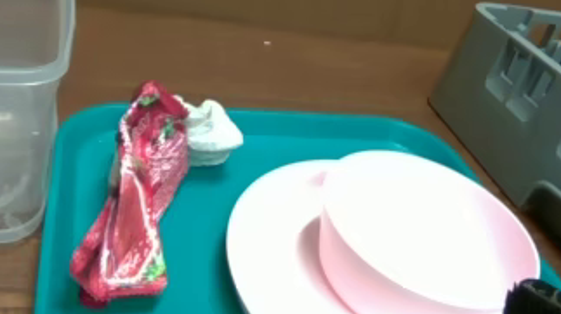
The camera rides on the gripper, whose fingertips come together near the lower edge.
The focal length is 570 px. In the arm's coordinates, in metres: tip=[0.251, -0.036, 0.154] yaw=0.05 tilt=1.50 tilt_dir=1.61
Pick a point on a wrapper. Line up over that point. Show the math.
Wrapper: pixel (131, 214)
Where the gripper would land: below the picture
Gap right in the picture ≈ -0.029 m
Gap up in the picture ≈ 0.166 m
Picture right, in the arm's axes = (cos(yaw), sin(yaw)) = (cos(0.05), sin(0.05)) = (0.999, 0.050)
Picture up, in the arm's axes = (-sin(yaw), cos(yaw)) = (-0.050, 0.999)
Move = gap right × picture right + gap up × picture up = -0.029 × (0.999, 0.050) + 0.166 × (-0.050, 0.999) = (-0.037, 0.164) m
Target = tip + move = (0.251, -0.036) + (-0.037, 0.164) = (0.214, 0.128) m
Length of the move = √((-0.037)² + 0.164²) = 0.168 m
Lined up before moving (within 0.02 m)? 0.168 ≥ 0.02, so no
